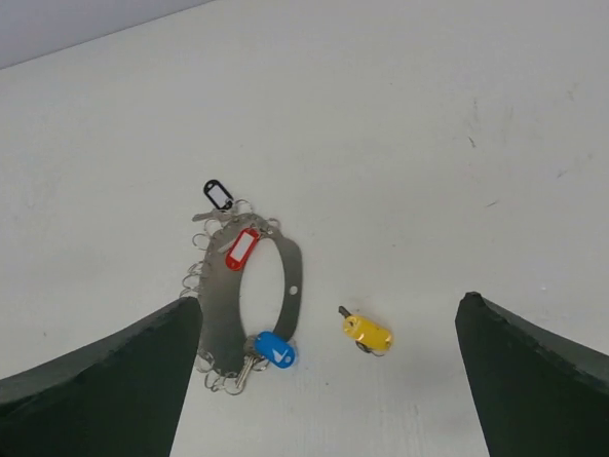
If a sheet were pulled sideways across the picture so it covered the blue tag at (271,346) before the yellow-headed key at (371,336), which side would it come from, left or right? left
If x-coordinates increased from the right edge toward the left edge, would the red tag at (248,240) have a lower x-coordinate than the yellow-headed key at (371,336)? no
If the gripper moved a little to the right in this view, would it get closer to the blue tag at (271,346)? no
